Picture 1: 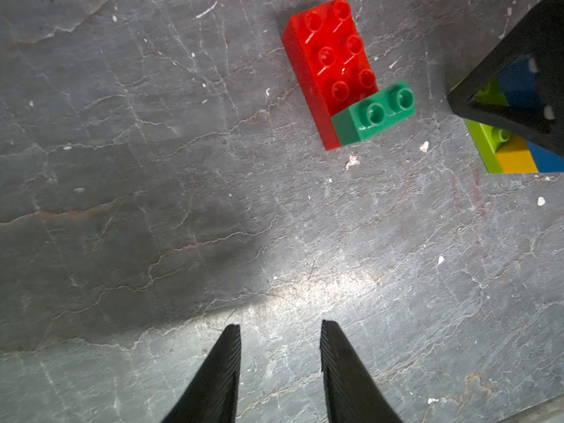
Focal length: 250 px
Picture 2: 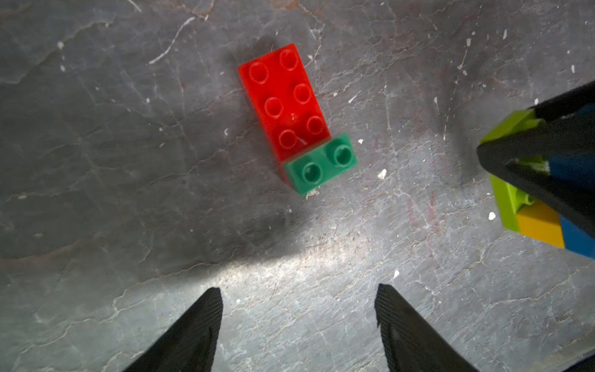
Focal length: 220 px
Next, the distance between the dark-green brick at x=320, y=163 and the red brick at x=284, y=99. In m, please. 0.039 m
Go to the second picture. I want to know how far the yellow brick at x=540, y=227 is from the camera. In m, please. 0.120 m
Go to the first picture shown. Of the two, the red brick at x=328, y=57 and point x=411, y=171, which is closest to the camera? the red brick at x=328, y=57
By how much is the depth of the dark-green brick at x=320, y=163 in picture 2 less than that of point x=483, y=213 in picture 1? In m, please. 0.083 m
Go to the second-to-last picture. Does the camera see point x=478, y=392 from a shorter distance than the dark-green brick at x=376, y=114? no
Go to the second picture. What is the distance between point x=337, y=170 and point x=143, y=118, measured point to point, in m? 0.104 m
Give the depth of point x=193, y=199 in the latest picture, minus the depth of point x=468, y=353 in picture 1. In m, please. -0.064 m
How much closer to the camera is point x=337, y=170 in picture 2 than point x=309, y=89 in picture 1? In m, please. 0.033 m
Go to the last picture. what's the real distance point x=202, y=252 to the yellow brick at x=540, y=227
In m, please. 0.193 m
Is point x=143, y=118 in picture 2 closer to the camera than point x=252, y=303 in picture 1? yes
